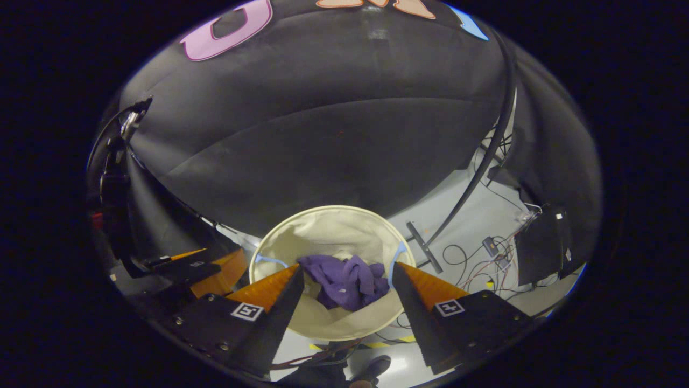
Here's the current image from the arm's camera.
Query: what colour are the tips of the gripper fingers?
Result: the gripper fingertips are orange.
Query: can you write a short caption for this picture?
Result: a two-fingered gripper reaches towards some crumpled fabric in a round cream container.
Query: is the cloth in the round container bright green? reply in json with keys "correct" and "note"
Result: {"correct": false, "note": "the cloth in the container is purple, not bright green"}
Query: What is the distance between the camera and the pale floor @ (463, 226)? No need to be exact. Write numbers in words.
Result: thirty-three inches
